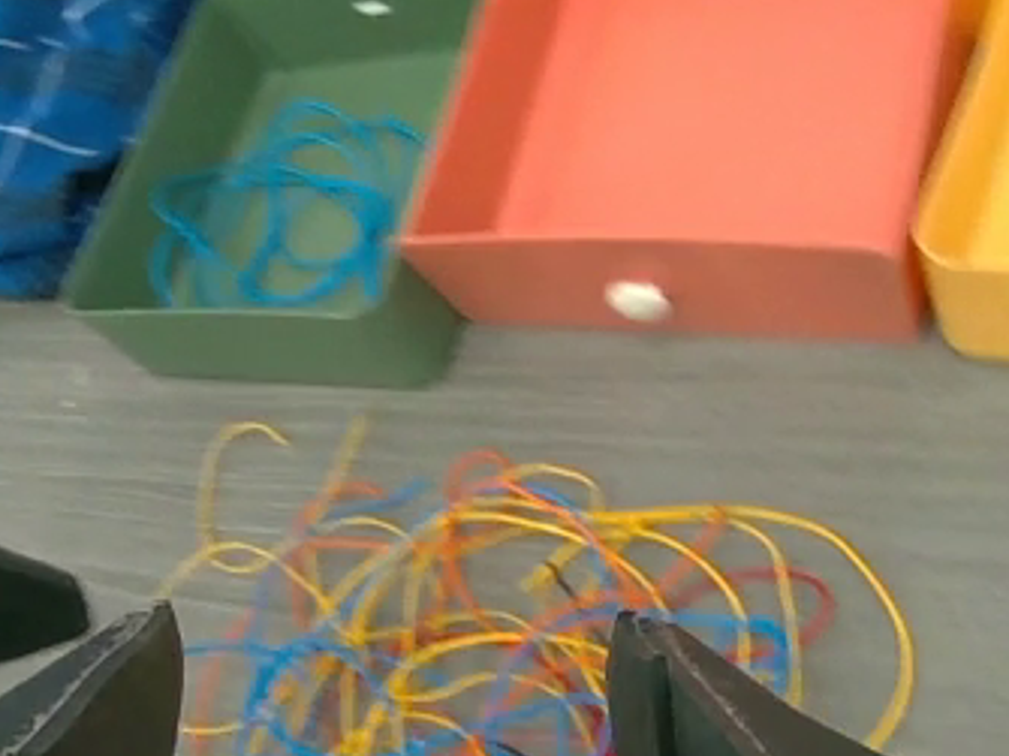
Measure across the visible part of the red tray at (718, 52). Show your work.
Actual span ≈ 18.8 cm
Opposite edges: (471, 43), (962, 67)
Span in pixels = √((962 - 471)² + (67 - 43)²) = 492 px
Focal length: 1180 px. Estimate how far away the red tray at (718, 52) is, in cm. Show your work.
Distance from the camera = focal length × actual span / span in pixels = 1180 × 18.8 / 492 = 45.1 cm
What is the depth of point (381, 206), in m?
0.555
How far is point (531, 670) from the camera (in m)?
0.417
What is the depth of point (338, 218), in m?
0.566
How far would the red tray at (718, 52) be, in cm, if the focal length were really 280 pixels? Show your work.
Distance from the camera = focal length × actual span / span in pixels = 280 × 18.8 / 492 = 10.7 cm
